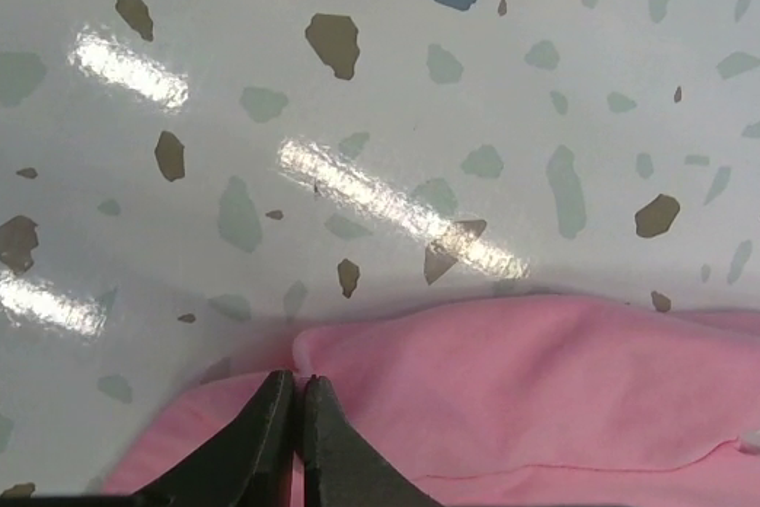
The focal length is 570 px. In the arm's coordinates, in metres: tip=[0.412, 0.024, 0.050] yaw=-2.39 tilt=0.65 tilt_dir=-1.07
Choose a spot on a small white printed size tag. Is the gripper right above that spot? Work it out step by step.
Small white printed size tag: at (753, 440)
Going straight down, the gripper lands at: (282, 342)
Offset right in the picture ≈ 0.191 m
Offset up in the picture ≈ -0.051 m
Picture right, in the arm's axes = (cos(yaw), sin(yaw)) = (cos(-2.39), sin(-2.39)) = (-0.731, -0.683)
Picture up, in the arm's axes = (-sin(yaw), cos(yaw)) = (0.683, -0.731)
Move = offset right * picture right + offset up * picture up = 0.191 * (-0.731, -0.683) + (-0.051) * (0.683, -0.731) = (-0.174, -0.093) m
Target = tip + move = (0.412, 0.024) + (-0.174, -0.093) = (0.238, -0.069) m
Length of the move = sqrt((-0.174)^2 + (-0.093)^2) = 0.197 m
Lined up (within 0.02 m)? 0.197 >= 0.02, so no
